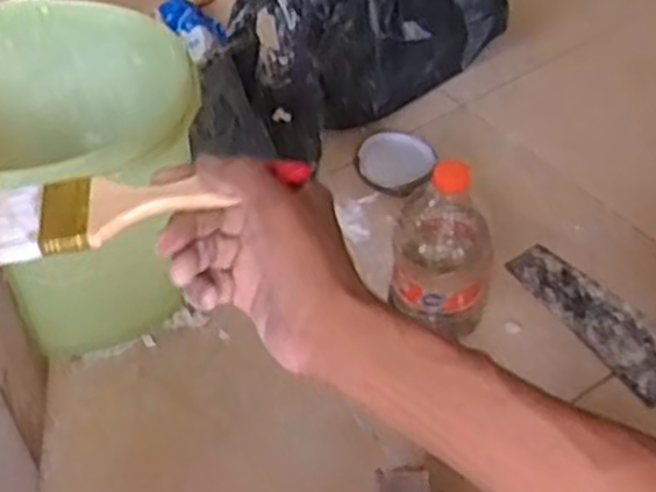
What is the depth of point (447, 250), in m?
0.793
